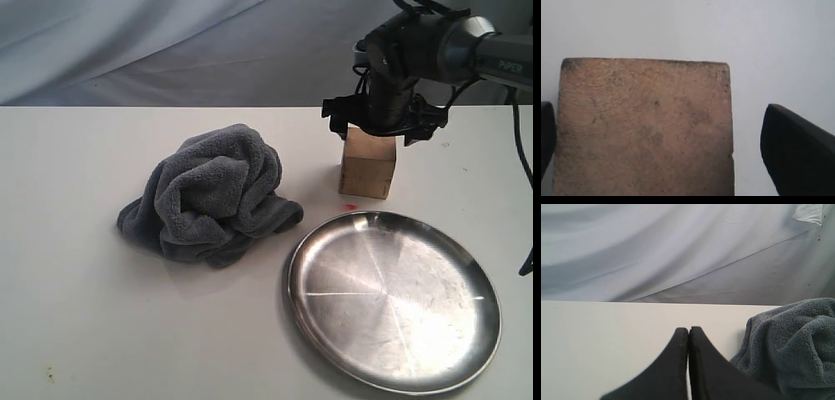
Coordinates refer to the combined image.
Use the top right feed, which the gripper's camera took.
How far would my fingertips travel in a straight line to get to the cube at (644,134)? 1 centimeter
